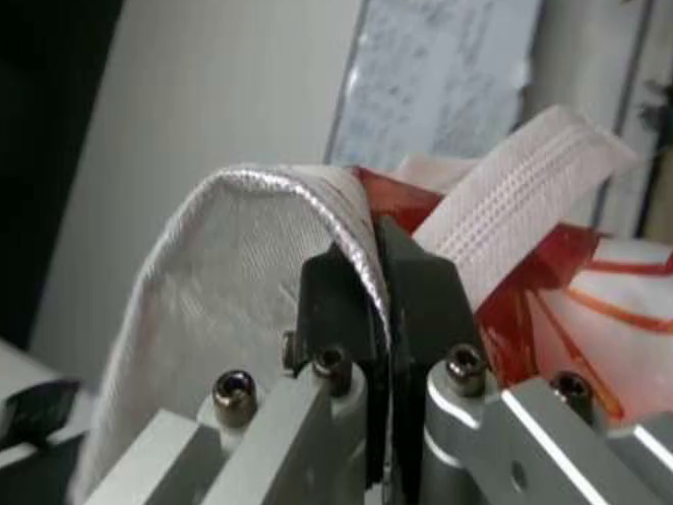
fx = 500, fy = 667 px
Q: What is the distance between the camera and point (340, 134), in feet? Format: JSON
A: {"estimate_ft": 8.1}
Q: What's the camera's distance to point (38, 113), in feet? Format: JSON
A: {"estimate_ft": 8.4}
Q: camera to point (27, 295) distance pls
Give it in feet. Format: JSON
A: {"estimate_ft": 8.3}
Q: How much distance separates the camera from point (527, 56), in feet? Format: JSON
A: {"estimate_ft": 7.9}
Q: In the actual world, point (183, 66) is how far from point (27, 295), in feet? Format: JSON
A: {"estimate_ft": 3.9}
Q: From this vantage point, how far off is point (267, 0), in feet? Format: JSON
A: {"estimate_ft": 8.3}
Q: Checking: how far is point (183, 66) from my camera right now, in feet? Format: JSON
A: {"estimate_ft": 8.3}
